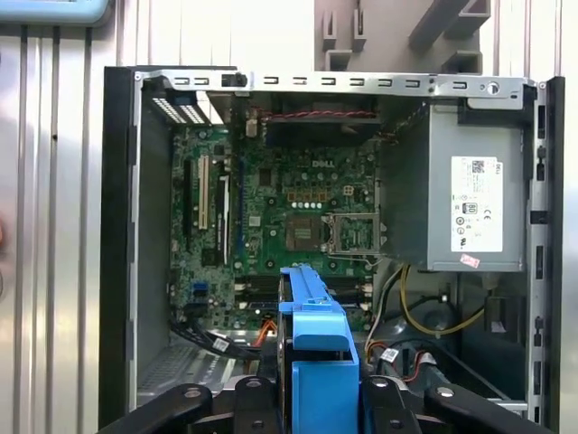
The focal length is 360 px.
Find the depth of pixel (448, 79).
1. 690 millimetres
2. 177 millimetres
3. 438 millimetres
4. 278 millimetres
4.
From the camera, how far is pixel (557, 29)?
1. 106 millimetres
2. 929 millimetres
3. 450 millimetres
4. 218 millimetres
3.
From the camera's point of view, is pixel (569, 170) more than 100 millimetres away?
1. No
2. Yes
2.
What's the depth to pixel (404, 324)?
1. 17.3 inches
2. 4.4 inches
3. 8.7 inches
1.
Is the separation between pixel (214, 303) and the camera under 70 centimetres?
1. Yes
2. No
1.
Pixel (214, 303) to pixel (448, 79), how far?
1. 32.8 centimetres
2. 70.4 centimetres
1.
